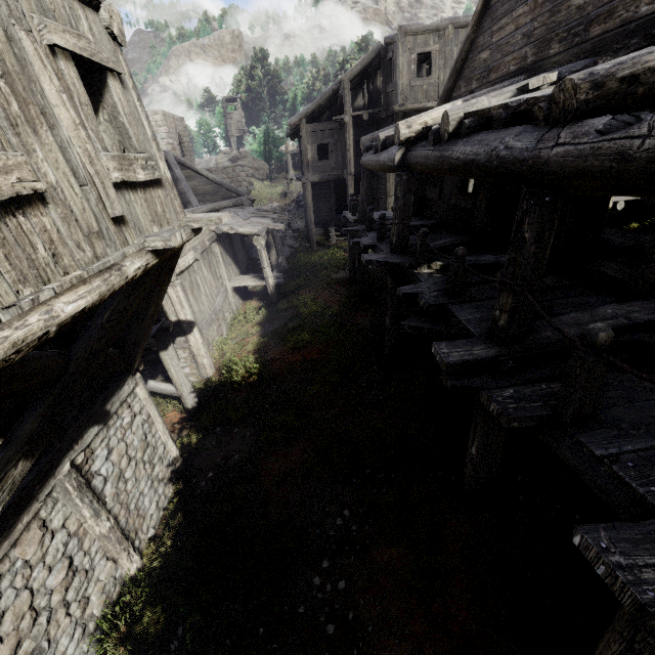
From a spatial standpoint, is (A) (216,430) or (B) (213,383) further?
(B) (213,383)

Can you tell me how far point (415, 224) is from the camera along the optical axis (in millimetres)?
9727

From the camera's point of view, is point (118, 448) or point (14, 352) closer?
point (14, 352)

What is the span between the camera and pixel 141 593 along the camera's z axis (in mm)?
5641

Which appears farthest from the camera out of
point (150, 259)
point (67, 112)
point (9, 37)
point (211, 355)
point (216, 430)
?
point (211, 355)

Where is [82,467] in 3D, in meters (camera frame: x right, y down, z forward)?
(-3.99, 2.27, 5.33)

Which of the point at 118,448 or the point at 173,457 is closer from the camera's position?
the point at 118,448

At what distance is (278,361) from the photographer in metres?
11.4

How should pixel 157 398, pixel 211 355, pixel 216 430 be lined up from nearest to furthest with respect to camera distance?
pixel 216 430 < pixel 157 398 < pixel 211 355

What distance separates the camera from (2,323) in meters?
2.18

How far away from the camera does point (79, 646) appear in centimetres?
475

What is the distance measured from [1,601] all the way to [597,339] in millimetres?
6912

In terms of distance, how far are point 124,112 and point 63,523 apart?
19.1ft

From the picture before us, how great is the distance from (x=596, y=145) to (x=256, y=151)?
52199 mm

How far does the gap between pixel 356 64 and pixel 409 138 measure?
13.8 metres

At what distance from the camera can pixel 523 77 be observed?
618 centimetres

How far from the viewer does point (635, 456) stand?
2584mm

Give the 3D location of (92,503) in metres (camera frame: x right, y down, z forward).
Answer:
(-3.75, 2.81, 5.23)

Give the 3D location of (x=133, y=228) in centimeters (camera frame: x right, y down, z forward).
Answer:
(-238, -121, 401)

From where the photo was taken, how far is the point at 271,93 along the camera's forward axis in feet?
206

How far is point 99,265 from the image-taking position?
313 cm

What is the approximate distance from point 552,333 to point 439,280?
2364 mm

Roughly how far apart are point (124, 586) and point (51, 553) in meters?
1.91
